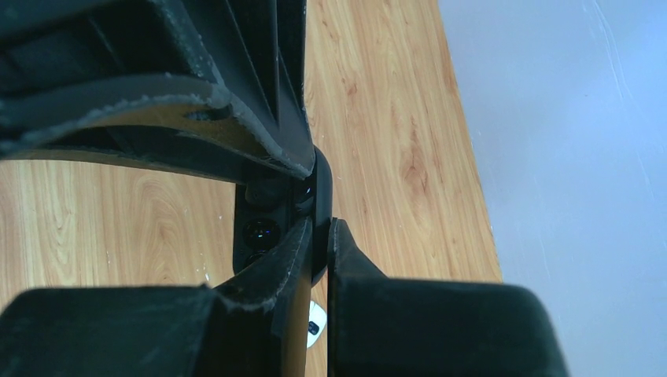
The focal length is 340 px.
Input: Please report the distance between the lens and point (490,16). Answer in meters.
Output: 0.570
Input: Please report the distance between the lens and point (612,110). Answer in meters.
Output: 0.438
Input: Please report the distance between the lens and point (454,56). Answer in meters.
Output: 0.645
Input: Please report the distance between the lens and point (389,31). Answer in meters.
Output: 0.590
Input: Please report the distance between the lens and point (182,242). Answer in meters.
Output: 0.384
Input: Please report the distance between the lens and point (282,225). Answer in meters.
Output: 0.146
